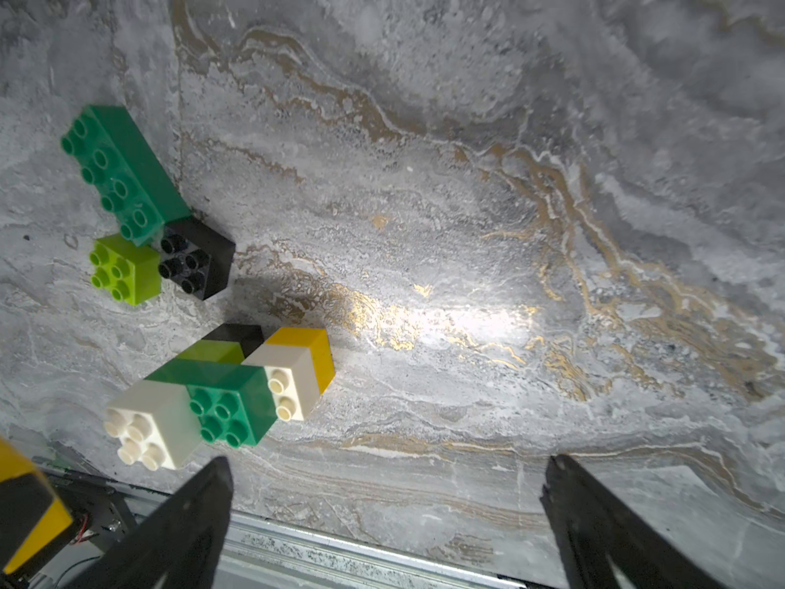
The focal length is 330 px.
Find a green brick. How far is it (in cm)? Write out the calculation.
Position in the image: (121, 168)
Edge pixels: (96, 188), (153, 151)
Size in pixels = sqrt((153 - 96)^2 + (188 - 151)^2) = 68 px
Actual size: about 3.6 cm
Depth = focal length * actual size / size in pixels = 330 * 3.6 / 68 = 17.5 cm
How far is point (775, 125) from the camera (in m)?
0.110
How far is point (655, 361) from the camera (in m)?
0.148
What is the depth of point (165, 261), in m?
0.188
